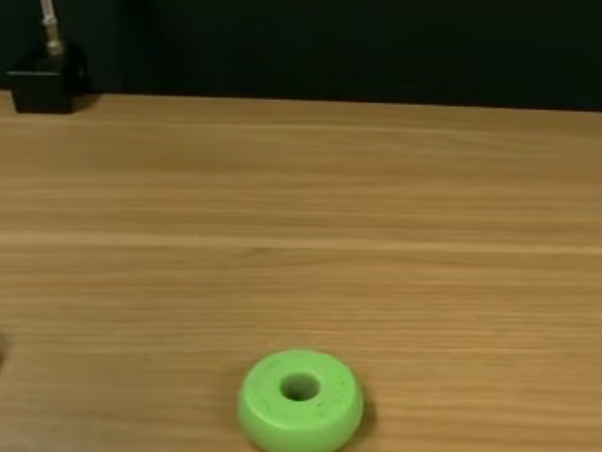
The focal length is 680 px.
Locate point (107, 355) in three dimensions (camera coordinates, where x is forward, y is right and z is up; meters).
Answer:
(0.332, -0.093, -0.063)

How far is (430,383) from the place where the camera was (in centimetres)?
31.3

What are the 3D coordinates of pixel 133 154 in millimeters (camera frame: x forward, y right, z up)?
(517, -122, 52)

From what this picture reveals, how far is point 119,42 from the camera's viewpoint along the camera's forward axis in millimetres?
692

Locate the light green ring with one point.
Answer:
[274, 417]

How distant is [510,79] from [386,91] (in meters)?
0.121

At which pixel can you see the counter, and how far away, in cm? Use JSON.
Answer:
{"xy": [541, 325], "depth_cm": 34.8}

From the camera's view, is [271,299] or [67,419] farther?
[271,299]

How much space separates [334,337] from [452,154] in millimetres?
232

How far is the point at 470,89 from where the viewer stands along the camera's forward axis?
667 millimetres

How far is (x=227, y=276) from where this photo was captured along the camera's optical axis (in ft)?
1.267

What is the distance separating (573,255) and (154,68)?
46.4 cm

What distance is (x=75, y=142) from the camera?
0.534m

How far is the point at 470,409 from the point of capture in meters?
0.299

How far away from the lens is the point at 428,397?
30.6 centimetres

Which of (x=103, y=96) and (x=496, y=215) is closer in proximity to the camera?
(x=496, y=215)

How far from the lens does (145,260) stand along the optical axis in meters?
0.400

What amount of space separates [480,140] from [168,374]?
332mm
